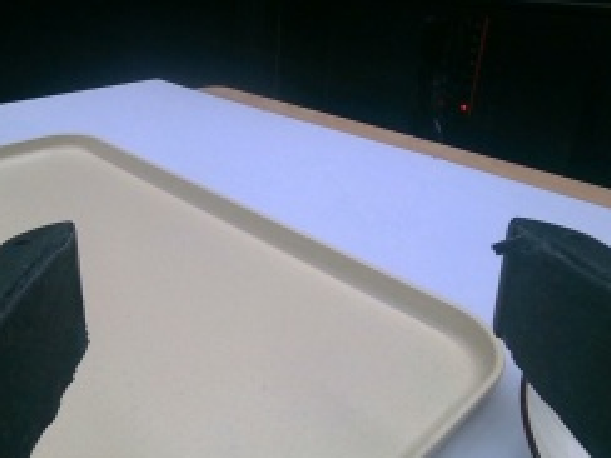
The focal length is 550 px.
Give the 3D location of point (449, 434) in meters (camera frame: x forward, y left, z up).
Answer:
(0.185, -0.046, -0.067)

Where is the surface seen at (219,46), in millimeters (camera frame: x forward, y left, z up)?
(1384, 226, 475)

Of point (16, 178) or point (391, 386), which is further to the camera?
point (16, 178)

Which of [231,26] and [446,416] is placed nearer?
[446,416]

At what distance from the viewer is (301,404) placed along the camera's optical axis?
7.96 inches

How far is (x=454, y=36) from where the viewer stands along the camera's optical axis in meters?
1.997

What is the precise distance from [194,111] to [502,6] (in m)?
0.826

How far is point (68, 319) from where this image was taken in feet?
0.276

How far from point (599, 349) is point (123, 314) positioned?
0.204m

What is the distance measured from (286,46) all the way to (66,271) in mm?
1583

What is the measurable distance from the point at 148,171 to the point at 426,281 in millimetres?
205

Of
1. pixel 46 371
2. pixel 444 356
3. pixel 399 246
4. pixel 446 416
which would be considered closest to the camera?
pixel 46 371

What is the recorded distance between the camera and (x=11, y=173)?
378mm

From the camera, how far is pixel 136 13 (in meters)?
1.135

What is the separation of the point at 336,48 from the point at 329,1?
0.183m

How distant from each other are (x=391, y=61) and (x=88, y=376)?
1.498 meters

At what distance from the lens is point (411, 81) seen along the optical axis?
1586 mm

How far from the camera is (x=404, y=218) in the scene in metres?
0.356

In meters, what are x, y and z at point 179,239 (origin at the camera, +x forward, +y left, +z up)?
(0.308, 0.073, -0.006)

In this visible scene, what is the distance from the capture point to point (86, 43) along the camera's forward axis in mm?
1053

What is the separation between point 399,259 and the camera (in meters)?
0.310

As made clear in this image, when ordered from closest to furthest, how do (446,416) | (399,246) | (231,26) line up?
(446,416)
(399,246)
(231,26)

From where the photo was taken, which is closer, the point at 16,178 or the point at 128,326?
the point at 128,326
